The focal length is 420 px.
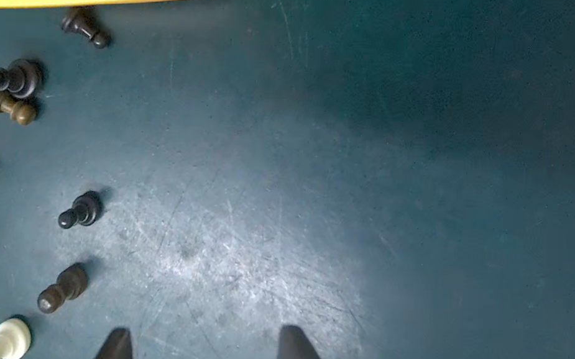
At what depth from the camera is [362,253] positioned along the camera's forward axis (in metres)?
0.216

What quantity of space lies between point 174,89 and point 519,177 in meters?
0.158

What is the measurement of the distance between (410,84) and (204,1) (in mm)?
103

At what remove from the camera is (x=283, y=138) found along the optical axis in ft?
0.684

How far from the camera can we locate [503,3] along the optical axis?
19.5 centimetres

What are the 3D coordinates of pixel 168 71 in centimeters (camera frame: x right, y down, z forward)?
(-6.2, -5.2, 20.5)

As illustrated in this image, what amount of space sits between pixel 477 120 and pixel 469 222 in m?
0.042

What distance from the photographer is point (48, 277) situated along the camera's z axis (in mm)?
228

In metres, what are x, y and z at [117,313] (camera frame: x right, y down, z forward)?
(-0.096, 0.070, 0.229)

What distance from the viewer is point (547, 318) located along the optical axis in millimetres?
217

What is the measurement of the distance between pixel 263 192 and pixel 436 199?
7.7 centimetres

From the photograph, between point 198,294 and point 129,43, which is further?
point 198,294

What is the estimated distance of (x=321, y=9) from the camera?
198mm

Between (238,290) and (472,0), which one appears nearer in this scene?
(472,0)

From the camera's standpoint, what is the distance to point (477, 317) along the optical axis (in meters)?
0.219

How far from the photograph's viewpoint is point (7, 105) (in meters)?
0.200

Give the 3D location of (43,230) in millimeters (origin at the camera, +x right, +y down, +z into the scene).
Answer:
(-141, 29, 224)

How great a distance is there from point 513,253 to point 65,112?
0.738ft

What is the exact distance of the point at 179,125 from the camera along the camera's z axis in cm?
21.0

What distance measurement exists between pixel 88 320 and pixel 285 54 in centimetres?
17.6
